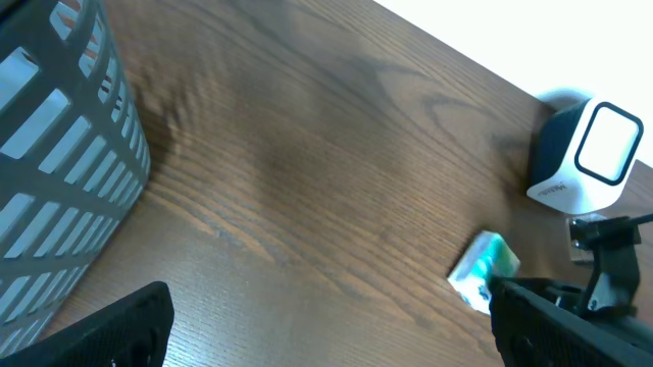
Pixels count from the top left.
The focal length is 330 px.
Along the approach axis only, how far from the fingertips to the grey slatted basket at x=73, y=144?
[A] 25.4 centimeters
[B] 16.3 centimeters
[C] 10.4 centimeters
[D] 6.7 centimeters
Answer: C
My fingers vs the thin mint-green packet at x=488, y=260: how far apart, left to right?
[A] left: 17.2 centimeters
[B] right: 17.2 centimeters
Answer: B
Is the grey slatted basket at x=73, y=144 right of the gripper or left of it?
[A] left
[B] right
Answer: A
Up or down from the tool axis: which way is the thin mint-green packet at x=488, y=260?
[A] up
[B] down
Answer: B
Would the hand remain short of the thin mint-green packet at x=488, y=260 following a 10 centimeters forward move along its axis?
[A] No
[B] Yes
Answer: B
